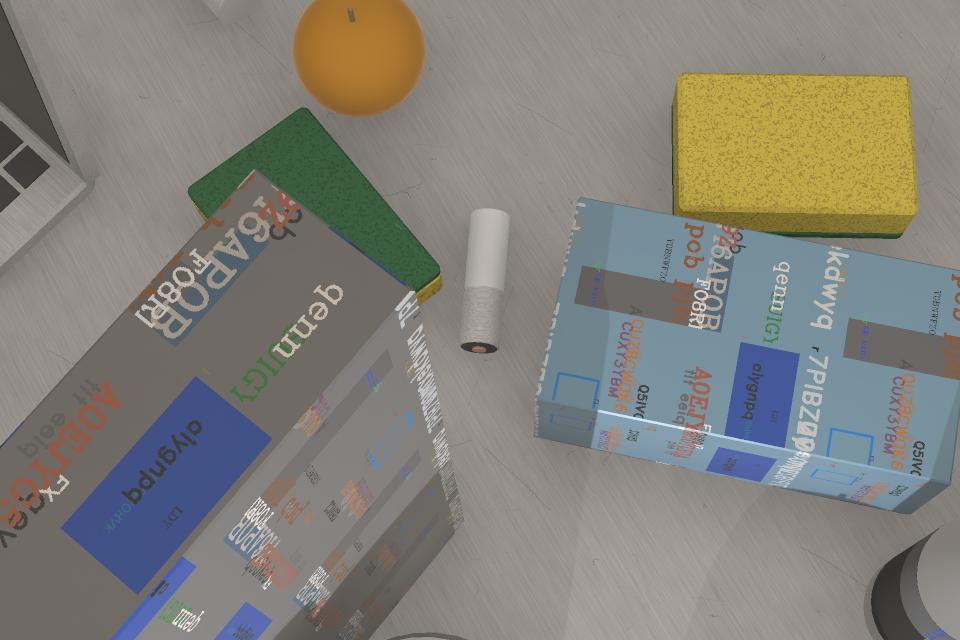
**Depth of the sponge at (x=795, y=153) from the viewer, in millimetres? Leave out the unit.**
670

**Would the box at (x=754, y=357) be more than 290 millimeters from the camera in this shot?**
yep

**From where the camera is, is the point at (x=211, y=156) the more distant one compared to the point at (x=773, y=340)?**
yep

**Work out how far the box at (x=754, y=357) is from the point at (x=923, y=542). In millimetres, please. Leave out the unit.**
99

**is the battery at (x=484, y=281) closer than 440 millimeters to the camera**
nope

